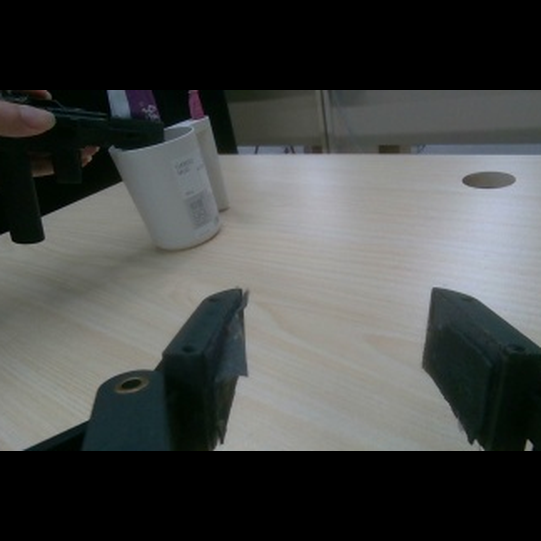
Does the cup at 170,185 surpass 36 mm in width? yes
